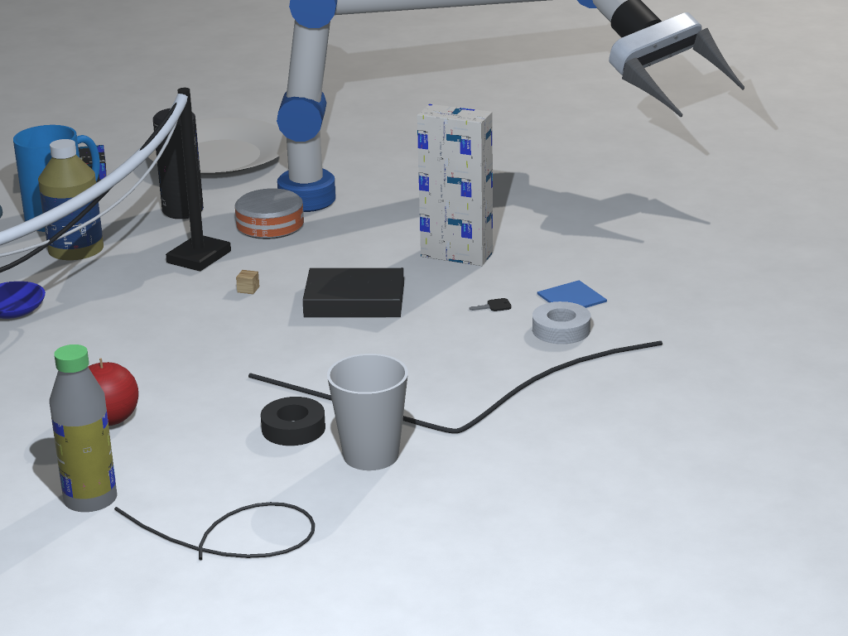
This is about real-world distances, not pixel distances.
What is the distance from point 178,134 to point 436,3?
36.2cm

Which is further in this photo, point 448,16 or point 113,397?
point 448,16

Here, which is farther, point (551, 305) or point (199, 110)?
point (199, 110)

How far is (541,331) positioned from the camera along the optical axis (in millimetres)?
1906

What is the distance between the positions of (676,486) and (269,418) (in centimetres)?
40.9

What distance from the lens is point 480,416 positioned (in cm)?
176.1

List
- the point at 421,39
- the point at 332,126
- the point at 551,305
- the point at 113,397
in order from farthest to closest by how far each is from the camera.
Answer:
the point at 421,39
the point at 332,126
the point at 551,305
the point at 113,397

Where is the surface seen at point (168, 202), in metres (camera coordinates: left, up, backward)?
(0.324, 0.147, -2.204)

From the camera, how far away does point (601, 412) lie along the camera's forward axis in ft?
5.812

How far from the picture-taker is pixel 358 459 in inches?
66.16

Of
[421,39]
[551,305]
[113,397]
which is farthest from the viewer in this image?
[421,39]

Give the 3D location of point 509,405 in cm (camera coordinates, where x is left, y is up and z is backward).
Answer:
(-8.8, -9.0, -178.9)

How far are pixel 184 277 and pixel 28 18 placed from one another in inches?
42.32

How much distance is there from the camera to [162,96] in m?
2.610

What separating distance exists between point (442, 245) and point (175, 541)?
0.629m

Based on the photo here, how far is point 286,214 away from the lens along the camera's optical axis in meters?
2.145

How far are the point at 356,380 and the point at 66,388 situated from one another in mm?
287

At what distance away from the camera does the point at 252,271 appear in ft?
6.668

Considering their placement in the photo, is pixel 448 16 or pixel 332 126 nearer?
pixel 332 126

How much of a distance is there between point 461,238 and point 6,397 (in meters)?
0.570

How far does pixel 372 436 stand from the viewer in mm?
1661

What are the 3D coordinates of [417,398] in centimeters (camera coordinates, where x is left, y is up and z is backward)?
(0.6, -8.4, -180.5)

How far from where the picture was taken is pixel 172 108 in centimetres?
200.0
